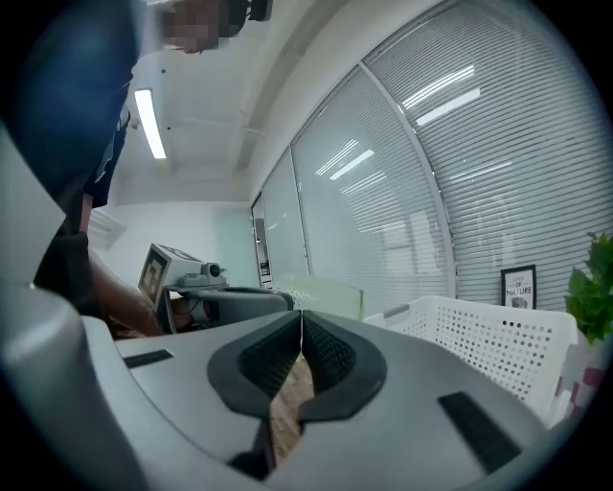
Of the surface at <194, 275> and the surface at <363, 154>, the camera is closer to the surface at <194, 275>.
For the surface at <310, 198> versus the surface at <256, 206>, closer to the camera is the surface at <310, 198>.
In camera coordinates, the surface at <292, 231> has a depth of 1.61 metres.
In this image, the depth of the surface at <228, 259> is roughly 2.86 metres.
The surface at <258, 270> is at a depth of 3.10 metres.
